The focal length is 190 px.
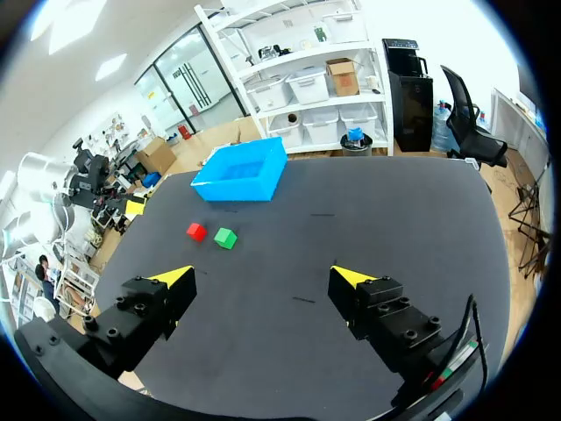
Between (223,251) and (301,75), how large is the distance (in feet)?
4.288

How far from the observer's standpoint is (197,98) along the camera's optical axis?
10.921 ft

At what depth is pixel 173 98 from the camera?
3324 millimetres

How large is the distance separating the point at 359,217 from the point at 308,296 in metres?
0.165

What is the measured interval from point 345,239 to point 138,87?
5440 mm

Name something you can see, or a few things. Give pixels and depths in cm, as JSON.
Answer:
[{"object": "cubes", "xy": [195, 230], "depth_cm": 40.4}]

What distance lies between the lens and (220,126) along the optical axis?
344.6cm

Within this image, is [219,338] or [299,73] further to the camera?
[299,73]

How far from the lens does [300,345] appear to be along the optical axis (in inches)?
7.85

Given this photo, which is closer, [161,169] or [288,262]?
[288,262]

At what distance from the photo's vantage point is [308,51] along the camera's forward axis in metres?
0.941

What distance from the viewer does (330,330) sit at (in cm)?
20.1

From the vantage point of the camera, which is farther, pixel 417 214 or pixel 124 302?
pixel 417 214

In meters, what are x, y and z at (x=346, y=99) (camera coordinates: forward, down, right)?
(1.097, -0.758, 0.549)

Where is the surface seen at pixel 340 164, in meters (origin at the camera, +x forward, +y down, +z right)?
(0.415, -0.097, 0.168)

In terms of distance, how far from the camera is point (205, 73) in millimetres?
2831

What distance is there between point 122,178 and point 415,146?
4619 mm

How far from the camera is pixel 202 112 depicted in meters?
3.590
